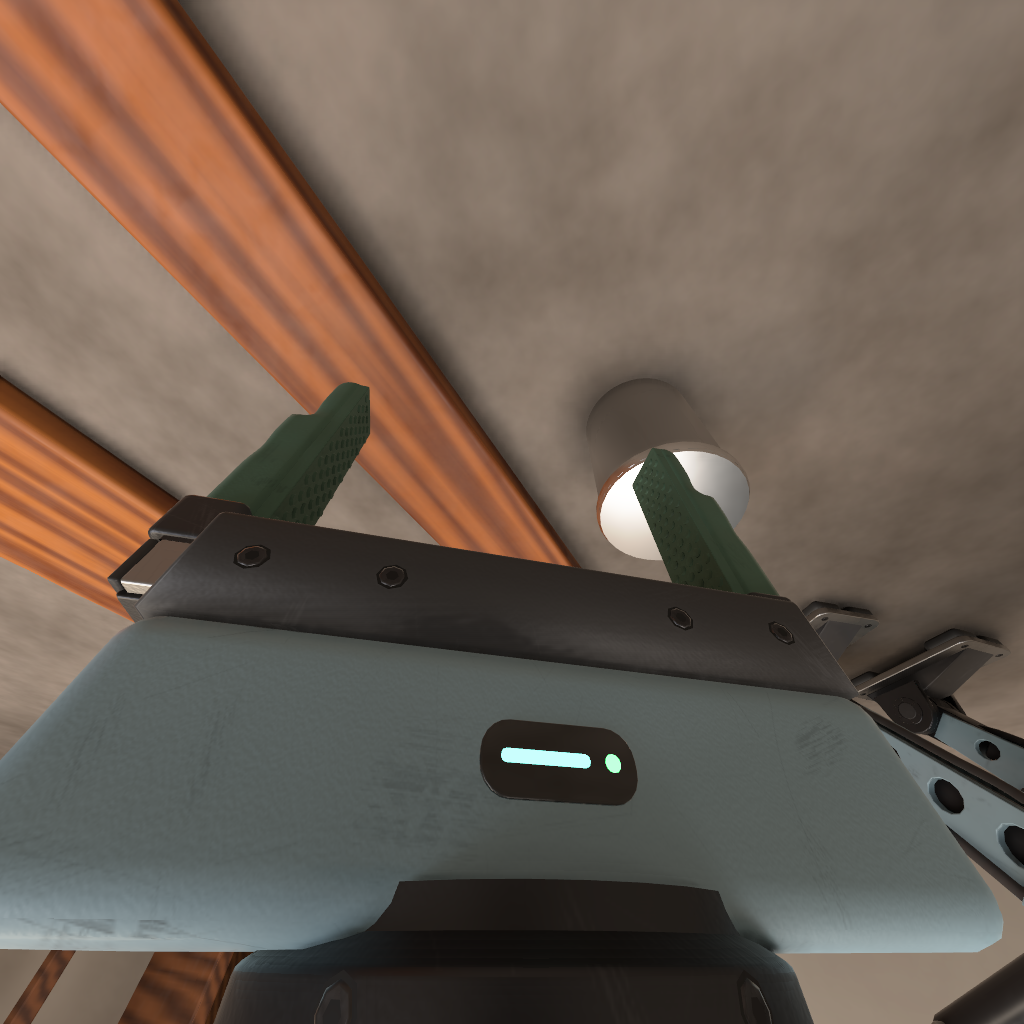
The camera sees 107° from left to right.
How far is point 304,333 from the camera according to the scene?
0.311 meters

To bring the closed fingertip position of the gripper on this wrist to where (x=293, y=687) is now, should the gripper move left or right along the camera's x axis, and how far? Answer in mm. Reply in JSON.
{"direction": "left", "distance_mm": 26}

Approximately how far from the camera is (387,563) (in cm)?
6.1

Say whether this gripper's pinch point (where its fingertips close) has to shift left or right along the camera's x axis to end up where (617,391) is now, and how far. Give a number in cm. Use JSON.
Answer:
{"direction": "right", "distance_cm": 9.7}

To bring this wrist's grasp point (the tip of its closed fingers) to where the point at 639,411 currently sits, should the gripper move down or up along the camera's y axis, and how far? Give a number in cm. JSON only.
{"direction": "up", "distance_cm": 5.3}

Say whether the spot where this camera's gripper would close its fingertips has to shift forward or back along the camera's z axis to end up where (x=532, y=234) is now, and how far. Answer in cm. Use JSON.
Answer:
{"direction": "forward", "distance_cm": 13.4}

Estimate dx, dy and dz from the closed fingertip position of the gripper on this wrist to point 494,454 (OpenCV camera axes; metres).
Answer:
(-0.019, -0.031, 0.237)

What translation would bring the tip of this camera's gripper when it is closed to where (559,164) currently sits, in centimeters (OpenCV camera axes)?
(3.2, -21.1, 10.8)

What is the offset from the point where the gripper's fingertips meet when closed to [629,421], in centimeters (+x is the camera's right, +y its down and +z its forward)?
(9.4, -4.4, 14.9)

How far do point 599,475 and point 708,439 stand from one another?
0.081 meters

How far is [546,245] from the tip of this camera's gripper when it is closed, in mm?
225

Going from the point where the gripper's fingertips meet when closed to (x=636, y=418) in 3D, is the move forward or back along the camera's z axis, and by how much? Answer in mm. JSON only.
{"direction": "forward", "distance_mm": 146}

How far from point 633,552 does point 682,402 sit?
13.5 centimetres

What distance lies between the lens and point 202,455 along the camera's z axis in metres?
0.433

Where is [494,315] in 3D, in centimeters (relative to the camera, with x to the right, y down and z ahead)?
(-1.5, -16.9, 32.1)

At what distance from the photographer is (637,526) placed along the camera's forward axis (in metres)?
0.287

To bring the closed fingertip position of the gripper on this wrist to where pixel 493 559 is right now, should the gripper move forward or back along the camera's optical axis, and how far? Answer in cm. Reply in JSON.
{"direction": "back", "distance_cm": 8.3}

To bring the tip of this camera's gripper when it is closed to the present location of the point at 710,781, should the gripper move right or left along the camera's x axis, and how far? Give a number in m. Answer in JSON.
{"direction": "right", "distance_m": 0.024}

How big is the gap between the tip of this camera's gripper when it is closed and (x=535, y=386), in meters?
0.229

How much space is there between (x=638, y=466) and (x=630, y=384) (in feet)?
0.417
